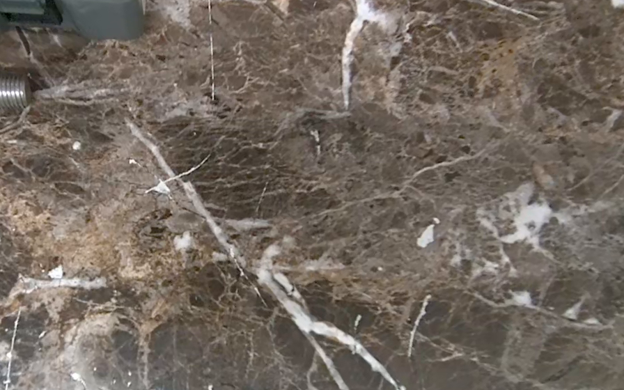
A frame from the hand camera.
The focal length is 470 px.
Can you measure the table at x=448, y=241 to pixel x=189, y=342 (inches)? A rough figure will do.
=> 5 inches
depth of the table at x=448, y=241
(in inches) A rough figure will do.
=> 10 inches
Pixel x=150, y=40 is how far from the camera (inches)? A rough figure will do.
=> 9 inches
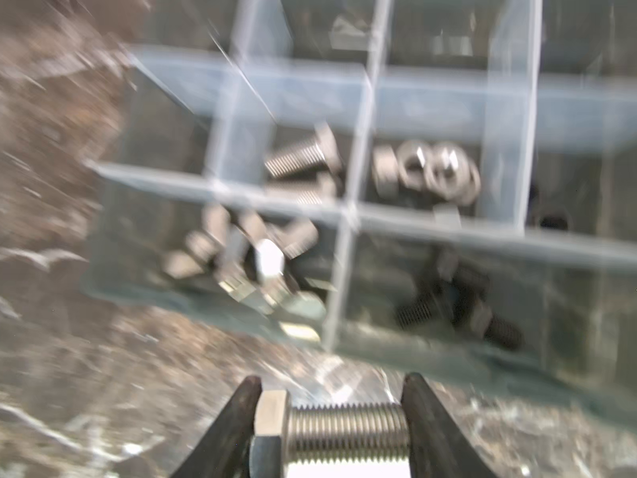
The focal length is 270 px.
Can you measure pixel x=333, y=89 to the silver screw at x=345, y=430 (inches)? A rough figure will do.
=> 6 inches
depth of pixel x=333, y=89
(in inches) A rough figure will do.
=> 6 inches
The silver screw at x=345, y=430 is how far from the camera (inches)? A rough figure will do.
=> 3 inches
